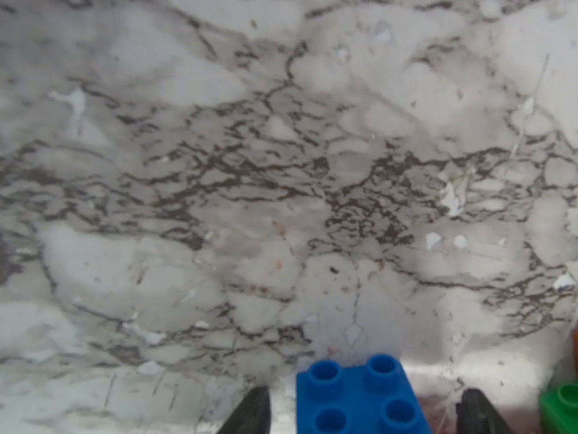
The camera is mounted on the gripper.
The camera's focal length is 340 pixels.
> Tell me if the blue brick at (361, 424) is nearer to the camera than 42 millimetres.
no
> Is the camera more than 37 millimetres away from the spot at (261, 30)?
yes
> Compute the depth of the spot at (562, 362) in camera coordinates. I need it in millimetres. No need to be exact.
99
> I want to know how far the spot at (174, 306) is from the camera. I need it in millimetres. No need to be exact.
96
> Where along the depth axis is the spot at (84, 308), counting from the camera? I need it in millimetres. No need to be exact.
96
